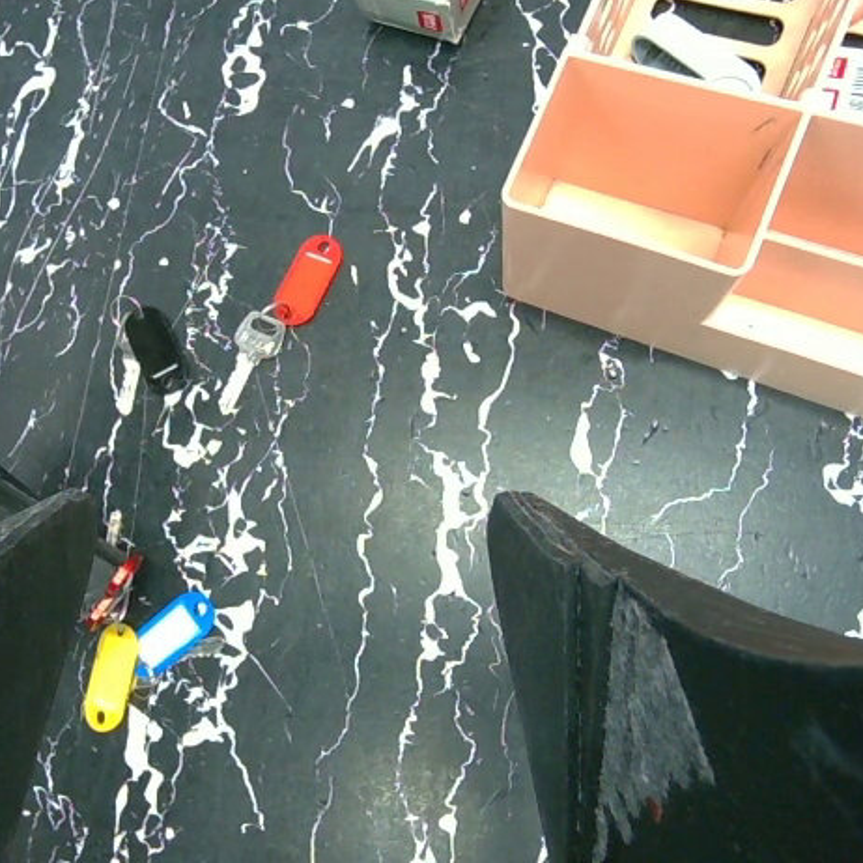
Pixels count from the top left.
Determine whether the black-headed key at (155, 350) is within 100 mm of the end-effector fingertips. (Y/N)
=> N
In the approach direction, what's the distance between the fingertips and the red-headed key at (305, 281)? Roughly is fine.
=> 199 mm along the approach axis.
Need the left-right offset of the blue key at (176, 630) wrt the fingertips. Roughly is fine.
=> 61 mm left or so.
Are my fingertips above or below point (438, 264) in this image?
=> In the image, the fingertips are below point (438, 264).
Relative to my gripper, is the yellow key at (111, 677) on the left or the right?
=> For the yellow key at (111, 677), it's left.
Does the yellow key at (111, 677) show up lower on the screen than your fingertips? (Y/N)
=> Y.
